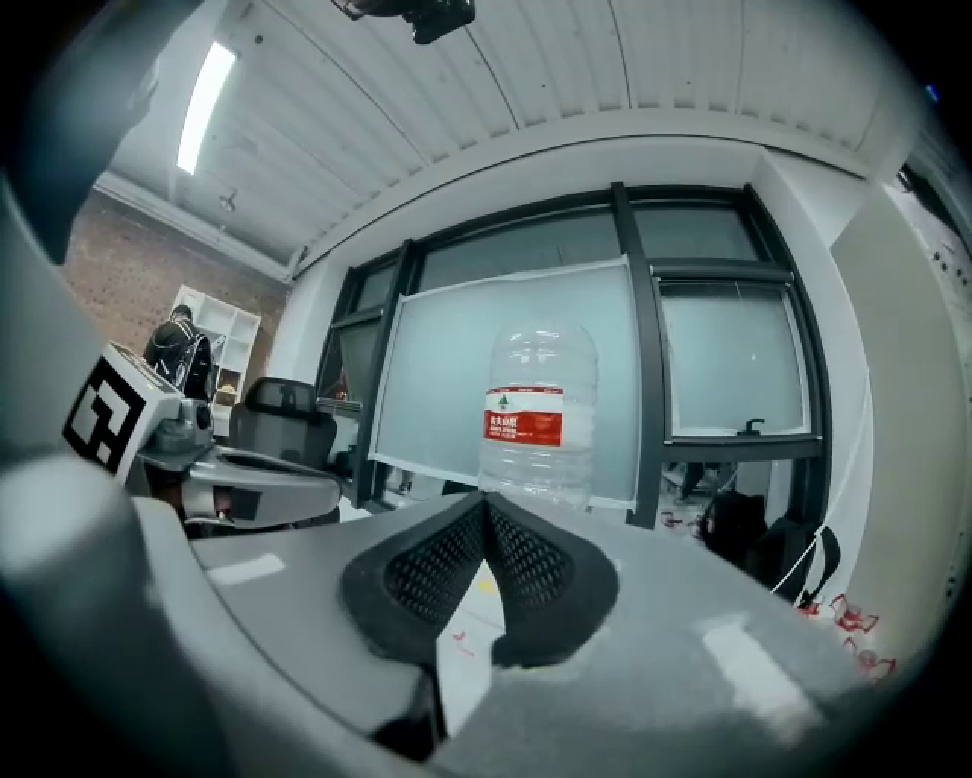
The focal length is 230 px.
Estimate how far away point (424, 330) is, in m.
1.506
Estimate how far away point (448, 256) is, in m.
1.678
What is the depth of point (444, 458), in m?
1.247
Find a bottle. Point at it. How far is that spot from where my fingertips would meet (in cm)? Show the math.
Where the fingertips would meet: at (472, 489), depth ≈ 10.7 cm
Bottle: at (538, 423), depth ≈ 37.4 cm
Forward = object depth - fingertip depth = 37.4 - 10.7 = 26.7 cm
Right of the fingertips ≈ 9.3 cm
Down from the fingertips ≈ 1.6 cm
Straight-line distance = √(forward² + right² + down²) = √(26.7² + 9.3² + 1.6²) = 28.3 cm
